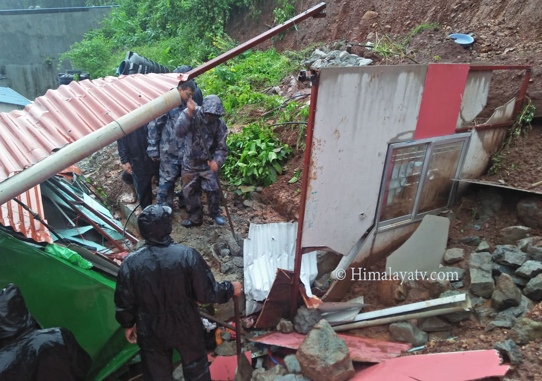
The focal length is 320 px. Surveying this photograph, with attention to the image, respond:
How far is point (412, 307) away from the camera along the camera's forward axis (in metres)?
3.24

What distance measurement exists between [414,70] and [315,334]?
2730 mm

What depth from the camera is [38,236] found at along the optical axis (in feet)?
10.7

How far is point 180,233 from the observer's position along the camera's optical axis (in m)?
4.82

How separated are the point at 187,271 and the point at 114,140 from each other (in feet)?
3.55

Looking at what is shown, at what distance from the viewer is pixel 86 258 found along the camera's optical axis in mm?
3080

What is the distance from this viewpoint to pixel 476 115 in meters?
4.05

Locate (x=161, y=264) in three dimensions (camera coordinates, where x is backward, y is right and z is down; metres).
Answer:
(-2.36, -0.81, 0.55)

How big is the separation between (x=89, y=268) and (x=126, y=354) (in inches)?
37.6

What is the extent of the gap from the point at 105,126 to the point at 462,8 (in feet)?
29.5

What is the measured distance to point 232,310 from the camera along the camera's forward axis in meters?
3.76

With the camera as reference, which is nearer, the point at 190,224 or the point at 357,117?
the point at 357,117

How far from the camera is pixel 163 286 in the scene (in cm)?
240

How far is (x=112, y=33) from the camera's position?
60.8 ft

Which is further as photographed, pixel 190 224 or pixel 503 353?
pixel 190 224

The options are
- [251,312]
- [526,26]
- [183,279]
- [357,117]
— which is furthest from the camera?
[526,26]

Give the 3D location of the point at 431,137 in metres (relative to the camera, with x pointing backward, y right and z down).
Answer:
(-3.68, 1.85, -0.61)

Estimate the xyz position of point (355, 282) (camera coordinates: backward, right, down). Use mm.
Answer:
(-3818, 1011, 1104)

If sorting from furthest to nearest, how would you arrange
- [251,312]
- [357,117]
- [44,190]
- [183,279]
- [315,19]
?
[315,19] → [44,190] → [251,312] → [357,117] → [183,279]

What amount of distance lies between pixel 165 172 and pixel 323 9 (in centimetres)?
309

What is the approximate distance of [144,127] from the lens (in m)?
5.10

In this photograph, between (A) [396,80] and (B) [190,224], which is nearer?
(A) [396,80]

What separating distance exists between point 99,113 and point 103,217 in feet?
10.6
